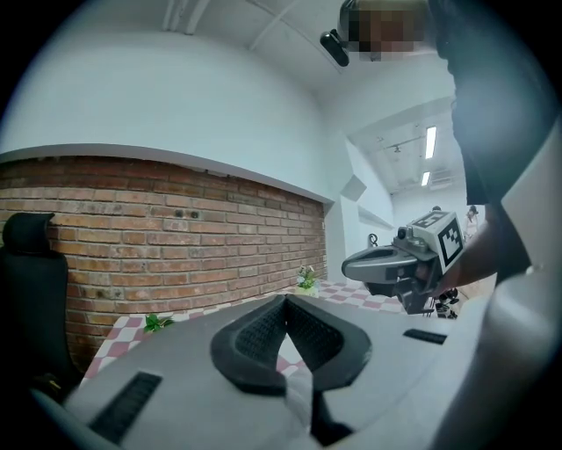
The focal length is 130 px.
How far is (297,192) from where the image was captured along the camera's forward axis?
0.931m

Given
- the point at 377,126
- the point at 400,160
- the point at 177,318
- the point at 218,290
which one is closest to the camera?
the point at 177,318

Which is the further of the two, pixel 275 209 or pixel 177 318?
pixel 275 209

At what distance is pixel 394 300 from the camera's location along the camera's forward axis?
0.475m

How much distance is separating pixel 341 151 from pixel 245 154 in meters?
0.953

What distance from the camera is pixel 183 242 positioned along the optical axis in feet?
1.692

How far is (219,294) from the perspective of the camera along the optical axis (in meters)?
0.587

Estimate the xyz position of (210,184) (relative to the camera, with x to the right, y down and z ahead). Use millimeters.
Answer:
(-384, -232, 622)

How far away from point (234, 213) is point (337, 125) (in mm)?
1461

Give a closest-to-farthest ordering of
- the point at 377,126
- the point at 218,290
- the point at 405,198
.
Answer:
1. the point at 218,290
2. the point at 377,126
3. the point at 405,198

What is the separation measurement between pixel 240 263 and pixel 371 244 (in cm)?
244.2

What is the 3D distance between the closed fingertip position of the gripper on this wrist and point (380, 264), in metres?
0.117

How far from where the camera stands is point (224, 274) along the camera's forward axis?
620 mm

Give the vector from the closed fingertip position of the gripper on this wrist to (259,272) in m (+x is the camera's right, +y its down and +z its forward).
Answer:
(-0.152, 0.207, 0.640)

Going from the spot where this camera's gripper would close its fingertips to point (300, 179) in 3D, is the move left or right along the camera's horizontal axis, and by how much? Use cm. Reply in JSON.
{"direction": "right", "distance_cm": 10.7}

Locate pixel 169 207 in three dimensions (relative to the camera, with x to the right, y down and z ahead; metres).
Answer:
(-0.520, -0.094, 0.487)

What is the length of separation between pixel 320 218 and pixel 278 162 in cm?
67.3

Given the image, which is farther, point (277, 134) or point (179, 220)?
point (277, 134)

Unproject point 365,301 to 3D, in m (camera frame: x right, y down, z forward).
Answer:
(0.397, 0.354, 0.540)

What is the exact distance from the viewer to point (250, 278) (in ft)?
2.328

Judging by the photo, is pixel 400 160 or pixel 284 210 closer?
pixel 284 210

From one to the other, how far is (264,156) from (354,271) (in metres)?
0.747

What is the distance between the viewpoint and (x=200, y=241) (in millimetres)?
568

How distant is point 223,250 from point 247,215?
238 mm

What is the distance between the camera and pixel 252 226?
761 mm

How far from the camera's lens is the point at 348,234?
1142 millimetres

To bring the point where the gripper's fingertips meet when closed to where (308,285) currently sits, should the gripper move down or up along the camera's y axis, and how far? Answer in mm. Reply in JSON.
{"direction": "down", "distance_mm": 224}
